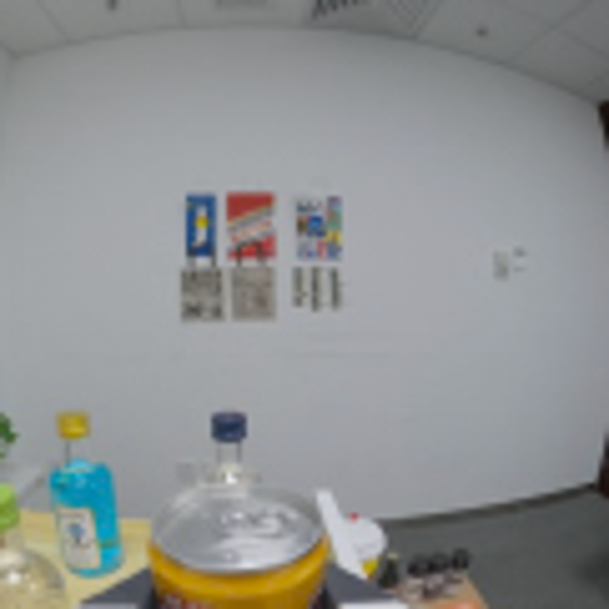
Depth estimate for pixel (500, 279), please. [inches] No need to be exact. About 83 inches.
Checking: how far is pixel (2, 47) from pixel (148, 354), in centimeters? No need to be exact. About 181 centimeters.
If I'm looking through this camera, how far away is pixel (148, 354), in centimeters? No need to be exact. About 185 centimeters.
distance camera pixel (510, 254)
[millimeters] About 2105 millimeters.
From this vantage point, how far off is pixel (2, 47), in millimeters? About 1554 millimeters.
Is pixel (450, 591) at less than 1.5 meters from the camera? Yep.
